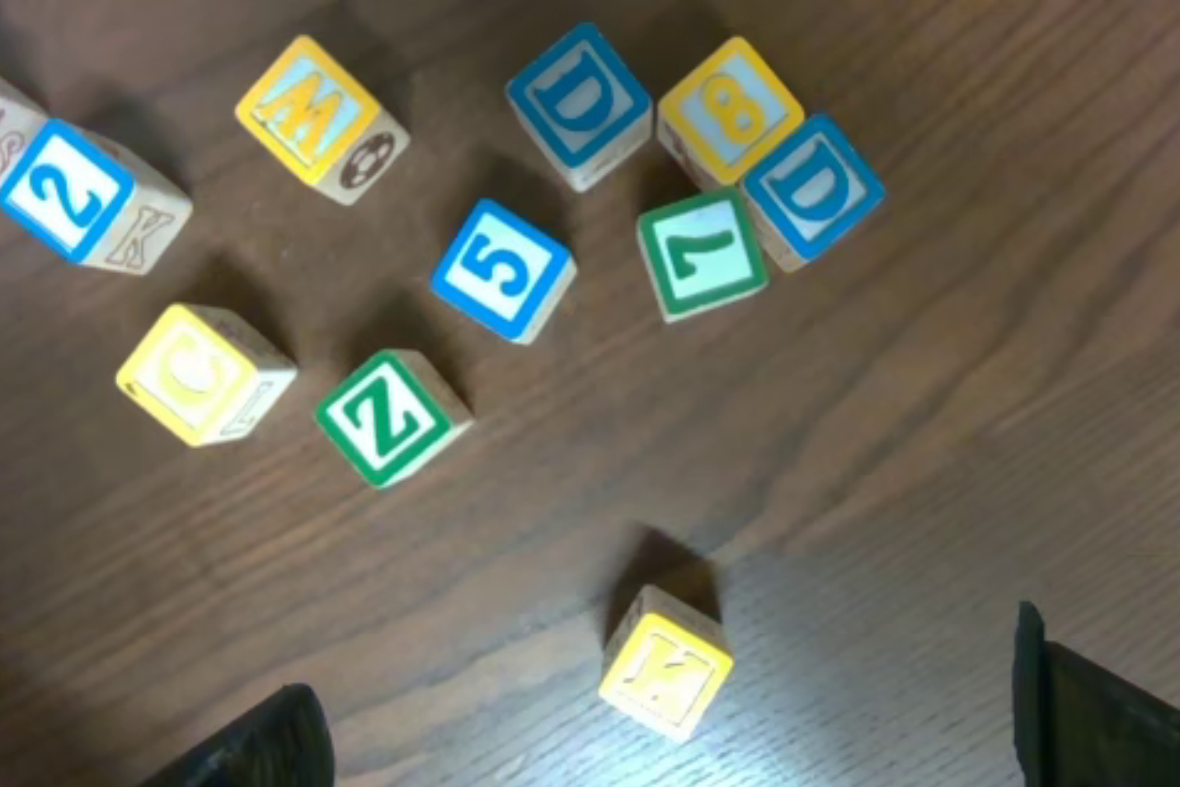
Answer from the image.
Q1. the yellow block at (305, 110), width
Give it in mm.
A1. about 30 mm

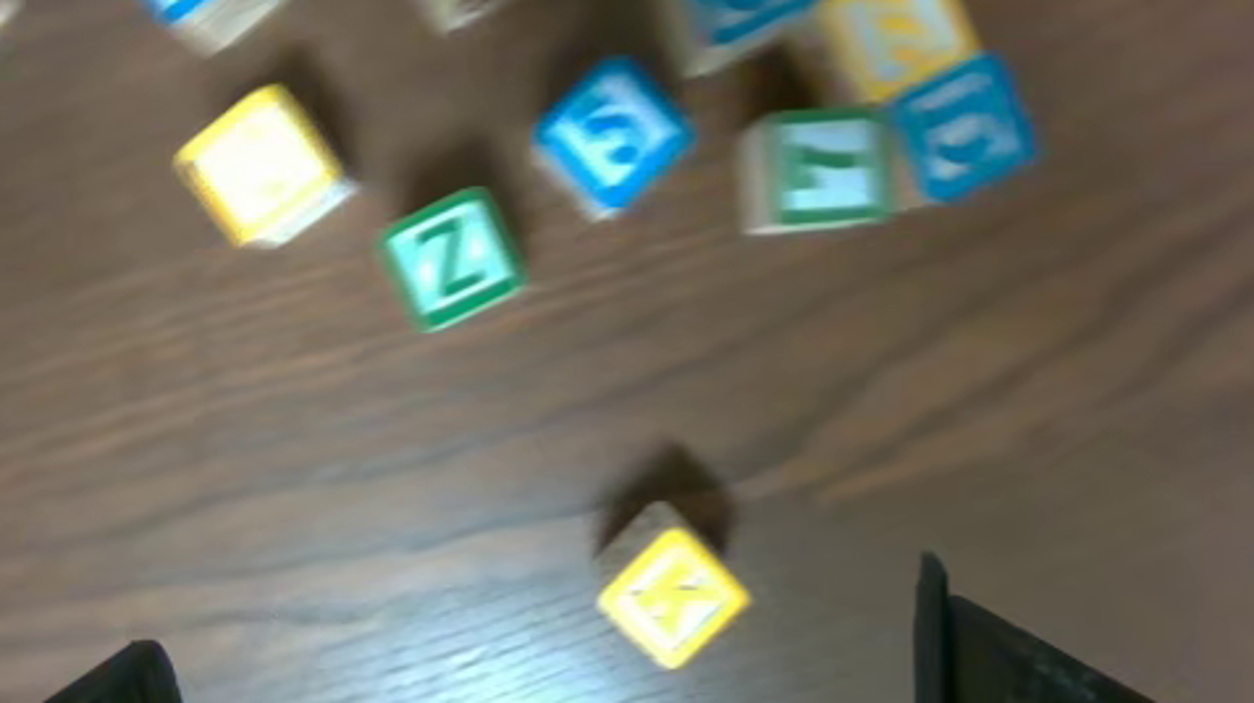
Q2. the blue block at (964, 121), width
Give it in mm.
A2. about 31 mm

